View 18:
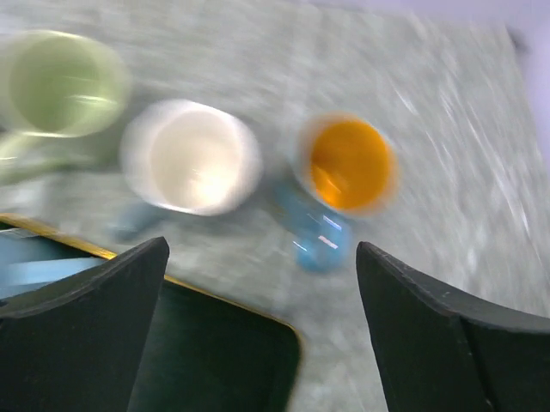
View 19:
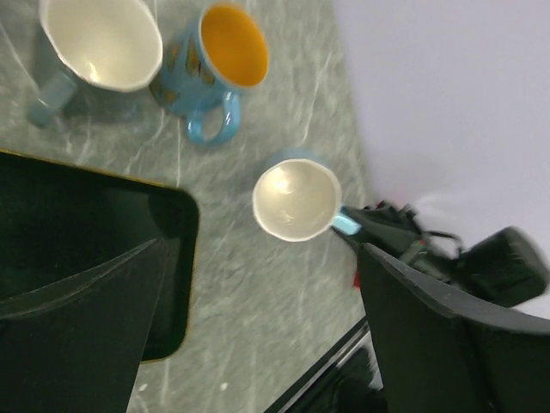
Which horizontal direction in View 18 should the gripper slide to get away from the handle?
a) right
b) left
a
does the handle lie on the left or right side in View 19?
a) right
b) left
b
